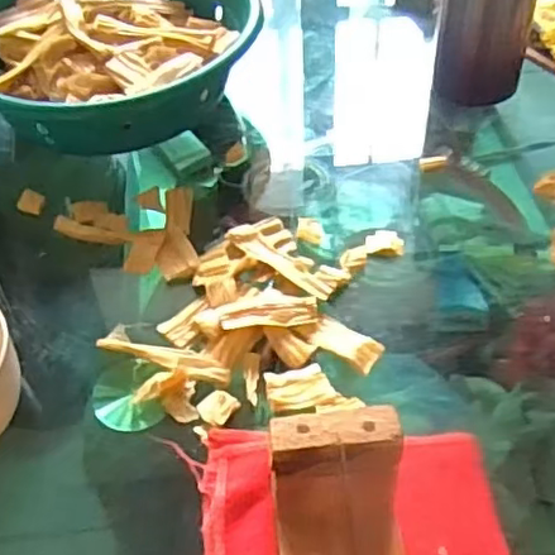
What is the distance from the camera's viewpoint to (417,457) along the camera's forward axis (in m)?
0.426

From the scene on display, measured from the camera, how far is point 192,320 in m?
0.502

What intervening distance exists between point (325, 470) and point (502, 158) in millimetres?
786

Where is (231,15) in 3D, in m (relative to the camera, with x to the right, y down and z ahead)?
(-0.042, -0.239, 0.676)

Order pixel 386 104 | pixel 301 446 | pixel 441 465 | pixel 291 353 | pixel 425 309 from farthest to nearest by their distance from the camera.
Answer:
pixel 386 104
pixel 425 309
pixel 291 353
pixel 441 465
pixel 301 446

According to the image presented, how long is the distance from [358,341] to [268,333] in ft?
0.187

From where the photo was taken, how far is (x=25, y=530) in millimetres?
755

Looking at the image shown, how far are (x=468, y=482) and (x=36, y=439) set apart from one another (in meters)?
0.495

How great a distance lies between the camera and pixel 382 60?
103.1 centimetres

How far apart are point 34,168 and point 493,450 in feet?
2.031

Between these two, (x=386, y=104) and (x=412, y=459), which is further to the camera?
(x=386, y=104)

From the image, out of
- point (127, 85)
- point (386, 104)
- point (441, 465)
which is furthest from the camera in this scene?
point (386, 104)

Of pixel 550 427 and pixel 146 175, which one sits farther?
pixel 146 175

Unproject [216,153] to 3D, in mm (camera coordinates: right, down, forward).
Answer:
(-85, -173, 1044)

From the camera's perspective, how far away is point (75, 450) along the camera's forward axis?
0.788m

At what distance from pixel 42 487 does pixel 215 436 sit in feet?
1.322

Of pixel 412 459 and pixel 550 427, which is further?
pixel 550 427

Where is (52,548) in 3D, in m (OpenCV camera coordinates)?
(-0.228, 0.272, 0.767)

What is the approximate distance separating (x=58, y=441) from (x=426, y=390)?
0.376 m

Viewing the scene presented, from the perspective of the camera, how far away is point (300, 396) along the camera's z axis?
459mm

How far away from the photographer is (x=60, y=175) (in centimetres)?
96.3

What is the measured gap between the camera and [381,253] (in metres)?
0.542

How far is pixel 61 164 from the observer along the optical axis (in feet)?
3.137
